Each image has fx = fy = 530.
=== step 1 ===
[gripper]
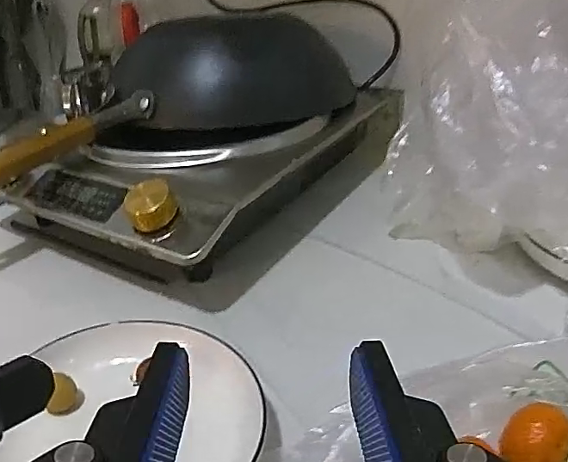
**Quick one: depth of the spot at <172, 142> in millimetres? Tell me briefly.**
Its depth is about 503 mm.

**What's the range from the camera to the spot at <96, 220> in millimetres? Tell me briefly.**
It's about 423 mm away.

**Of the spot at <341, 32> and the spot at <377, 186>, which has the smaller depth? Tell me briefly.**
Pretty sure it's the spot at <377, 186>.

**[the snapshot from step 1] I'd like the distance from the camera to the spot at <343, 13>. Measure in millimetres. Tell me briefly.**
It's 683 mm away.

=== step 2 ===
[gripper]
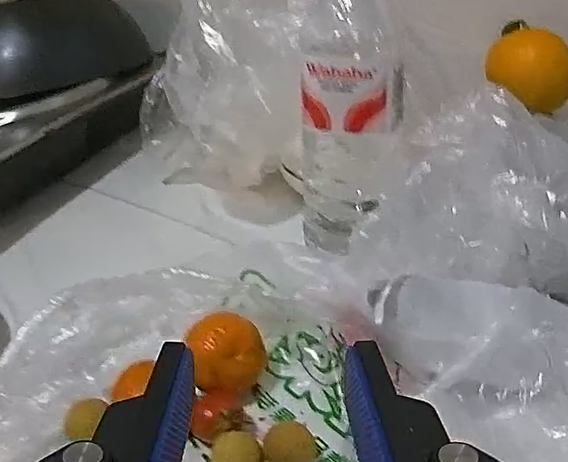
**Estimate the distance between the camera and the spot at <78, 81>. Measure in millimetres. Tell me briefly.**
525 mm, roughly.

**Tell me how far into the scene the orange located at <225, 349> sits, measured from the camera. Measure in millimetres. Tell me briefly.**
Around 261 mm.

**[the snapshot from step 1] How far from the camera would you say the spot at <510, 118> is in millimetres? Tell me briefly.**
It's roughly 331 mm from the lens.

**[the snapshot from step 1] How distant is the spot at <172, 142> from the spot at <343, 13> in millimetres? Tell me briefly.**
It's about 338 mm.

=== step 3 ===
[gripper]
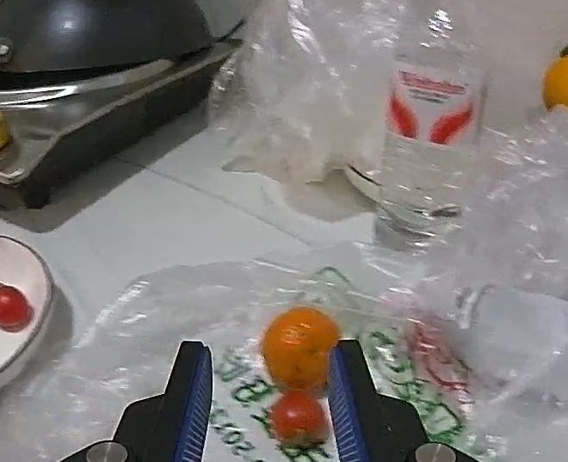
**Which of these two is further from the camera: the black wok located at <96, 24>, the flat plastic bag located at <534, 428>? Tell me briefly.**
The black wok lies farther out.

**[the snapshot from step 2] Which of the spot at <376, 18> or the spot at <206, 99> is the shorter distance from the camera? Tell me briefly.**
The spot at <376, 18> is nearer.

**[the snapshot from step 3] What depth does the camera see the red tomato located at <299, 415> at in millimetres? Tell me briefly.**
About 247 mm from the camera.

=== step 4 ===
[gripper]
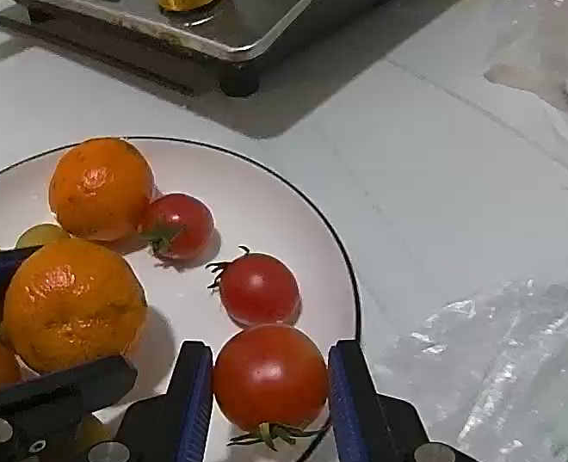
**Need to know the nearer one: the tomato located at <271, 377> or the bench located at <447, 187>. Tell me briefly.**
The tomato is nearer the lens.

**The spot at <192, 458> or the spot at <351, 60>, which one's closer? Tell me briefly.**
The spot at <192, 458> is in front.

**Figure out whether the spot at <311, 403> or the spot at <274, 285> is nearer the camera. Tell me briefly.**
The spot at <311, 403>, I think.

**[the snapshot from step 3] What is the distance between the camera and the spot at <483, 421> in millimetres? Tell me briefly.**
Maybe 230 mm.

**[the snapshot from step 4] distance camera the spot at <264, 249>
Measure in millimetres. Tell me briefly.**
Looks like 212 mm.

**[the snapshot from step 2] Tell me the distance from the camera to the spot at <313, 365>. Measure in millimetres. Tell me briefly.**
Around 285 mm.

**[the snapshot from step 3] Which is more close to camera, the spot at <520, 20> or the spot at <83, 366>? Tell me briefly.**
That's the spot at <83, 366>.

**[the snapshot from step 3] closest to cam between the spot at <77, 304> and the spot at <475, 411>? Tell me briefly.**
That's the spot at <475, 411>.

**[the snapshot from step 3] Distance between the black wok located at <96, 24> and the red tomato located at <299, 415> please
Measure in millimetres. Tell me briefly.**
Estimated: 456 mm.

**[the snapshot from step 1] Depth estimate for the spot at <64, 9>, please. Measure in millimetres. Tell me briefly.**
Around 982 mm.

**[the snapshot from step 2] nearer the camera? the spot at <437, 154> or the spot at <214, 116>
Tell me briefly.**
The nearer one is the spot at <437, 154>.

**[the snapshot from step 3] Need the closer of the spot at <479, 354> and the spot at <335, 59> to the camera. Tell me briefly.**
The spot at <479, 354> is nearer.

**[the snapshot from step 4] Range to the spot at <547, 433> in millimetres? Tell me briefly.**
163 mm, roughly.

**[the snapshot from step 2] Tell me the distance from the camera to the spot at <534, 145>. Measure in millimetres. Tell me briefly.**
I'd say 234 mm.

